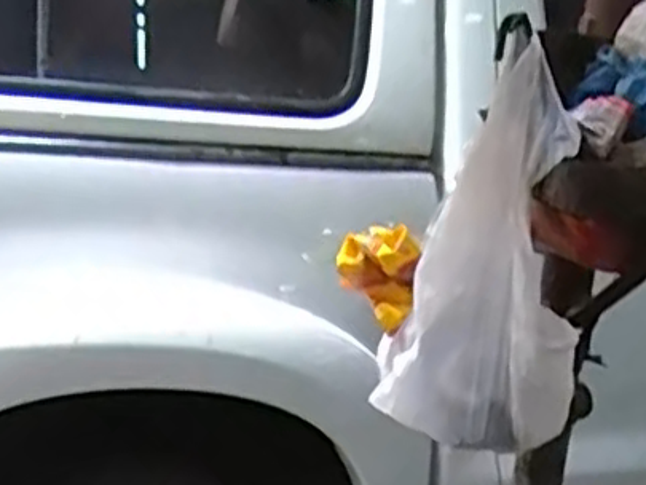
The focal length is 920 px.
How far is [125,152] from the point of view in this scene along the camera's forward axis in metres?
1.53

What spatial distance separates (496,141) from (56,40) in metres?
1.87

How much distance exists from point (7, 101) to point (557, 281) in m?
0.83

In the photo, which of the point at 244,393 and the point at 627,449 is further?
the point at 627,449

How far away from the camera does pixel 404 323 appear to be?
3.170 ft

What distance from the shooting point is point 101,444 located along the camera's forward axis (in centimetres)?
155.0

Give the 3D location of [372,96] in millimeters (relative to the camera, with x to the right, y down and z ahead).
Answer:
(82, -243, 1533)

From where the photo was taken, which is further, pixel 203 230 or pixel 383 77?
pixel 203 230

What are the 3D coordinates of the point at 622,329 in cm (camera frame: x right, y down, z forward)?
(68.5, 19.8, 211.1)

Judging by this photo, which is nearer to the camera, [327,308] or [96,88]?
[96,88]

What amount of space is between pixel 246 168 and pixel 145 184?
0.20m

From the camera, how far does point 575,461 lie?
2.23m

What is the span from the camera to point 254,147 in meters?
1.53

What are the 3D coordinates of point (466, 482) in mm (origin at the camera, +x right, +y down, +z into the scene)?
(271, 453, 1742)

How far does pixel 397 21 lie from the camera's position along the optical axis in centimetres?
150.4

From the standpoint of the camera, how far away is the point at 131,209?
1.68 meters

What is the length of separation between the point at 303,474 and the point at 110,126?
73.1 centimetres

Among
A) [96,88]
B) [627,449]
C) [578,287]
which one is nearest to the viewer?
[578,287]

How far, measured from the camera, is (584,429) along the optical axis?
220.8cm

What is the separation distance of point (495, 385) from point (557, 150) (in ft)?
0.78

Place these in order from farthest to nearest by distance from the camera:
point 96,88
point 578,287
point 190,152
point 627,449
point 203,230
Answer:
point 627,449
point 203,230
point 190,152
point 96,88
point 578,287

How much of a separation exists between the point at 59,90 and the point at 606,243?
833mm

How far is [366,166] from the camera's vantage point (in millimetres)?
1613
